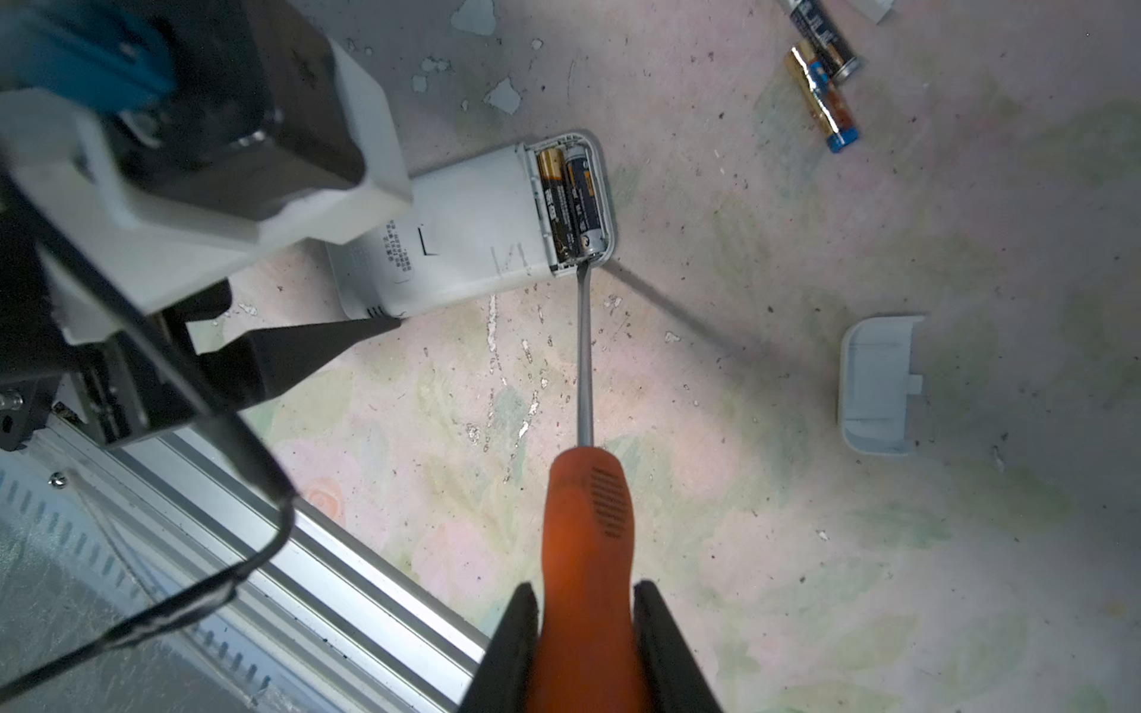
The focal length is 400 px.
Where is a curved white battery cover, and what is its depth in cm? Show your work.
Position in the image: (877, 379)
Edges: (840, 382), (922, 386)
Size in the image = √((922 - 840)² + (386 - 382)²) = 82 px
Actual size ≈ 3.5 cm
Depth = focal length × actual size / size in the image = 400 × 3.5 / 82 = 17.1 cm
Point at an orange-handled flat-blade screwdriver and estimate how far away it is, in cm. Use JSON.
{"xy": [588, 674], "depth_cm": 6.6}
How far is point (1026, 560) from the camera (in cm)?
18.1
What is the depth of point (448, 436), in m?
0.212
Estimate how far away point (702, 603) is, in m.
0.205
